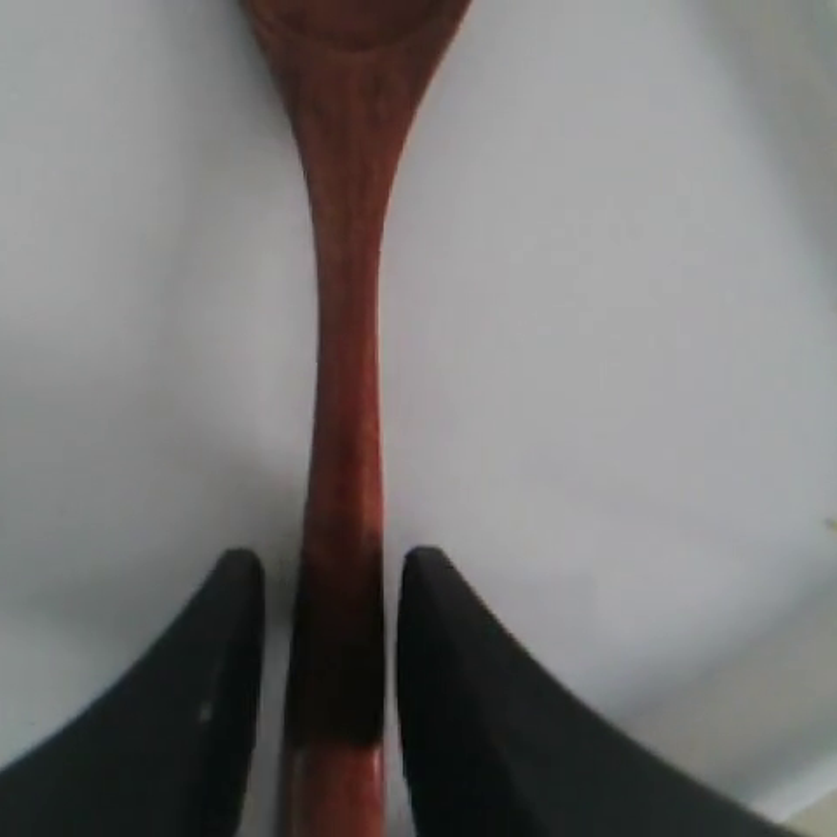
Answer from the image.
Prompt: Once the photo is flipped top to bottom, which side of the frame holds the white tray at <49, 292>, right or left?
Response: Left.

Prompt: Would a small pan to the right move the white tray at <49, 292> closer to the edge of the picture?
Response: Yes.

